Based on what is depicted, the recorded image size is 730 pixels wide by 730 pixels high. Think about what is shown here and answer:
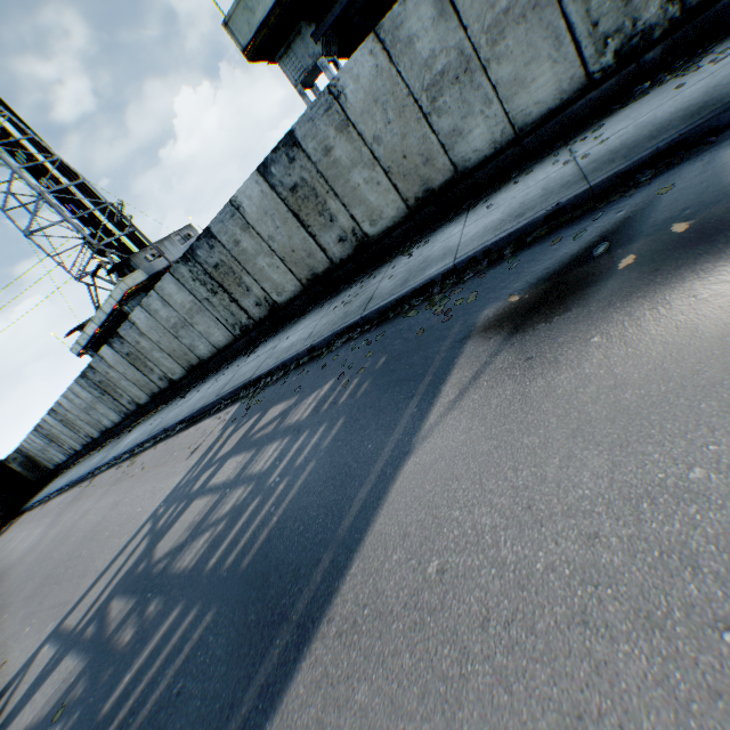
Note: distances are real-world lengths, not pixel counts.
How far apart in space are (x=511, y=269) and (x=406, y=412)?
7.69ft

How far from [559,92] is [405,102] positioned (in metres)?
2.65

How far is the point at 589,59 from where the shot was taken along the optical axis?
583 centimetres

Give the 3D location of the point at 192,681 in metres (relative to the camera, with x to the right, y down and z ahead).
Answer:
(-1.33, 2.44, 2.81)

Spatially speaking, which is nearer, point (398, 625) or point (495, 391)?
point (398, 625)

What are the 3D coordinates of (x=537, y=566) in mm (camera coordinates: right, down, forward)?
(874, 1018, 1846)

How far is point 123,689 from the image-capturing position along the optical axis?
129 inches

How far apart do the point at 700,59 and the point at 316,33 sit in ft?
32.1

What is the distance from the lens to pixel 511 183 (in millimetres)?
6742

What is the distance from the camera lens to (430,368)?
4.01m

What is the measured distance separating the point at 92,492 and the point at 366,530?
1415 centimetres

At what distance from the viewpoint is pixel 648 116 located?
15.8 ft

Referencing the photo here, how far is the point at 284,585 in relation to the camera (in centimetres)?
294

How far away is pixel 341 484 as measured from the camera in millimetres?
3477

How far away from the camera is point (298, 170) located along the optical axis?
8.29 m

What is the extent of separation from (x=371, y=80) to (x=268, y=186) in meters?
3.26

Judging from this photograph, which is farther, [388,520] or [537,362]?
[537,362]

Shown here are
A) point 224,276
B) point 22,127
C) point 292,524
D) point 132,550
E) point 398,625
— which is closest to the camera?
point 398,625

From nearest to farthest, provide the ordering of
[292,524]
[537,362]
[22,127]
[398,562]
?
1. [398,562]
2. [537,362]
3. [292,524]
4. [22,127]

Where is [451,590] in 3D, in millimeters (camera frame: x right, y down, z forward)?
(481, 1258, 2039)

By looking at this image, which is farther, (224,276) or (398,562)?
(224,276)

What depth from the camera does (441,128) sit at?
698cm

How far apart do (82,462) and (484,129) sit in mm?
27469
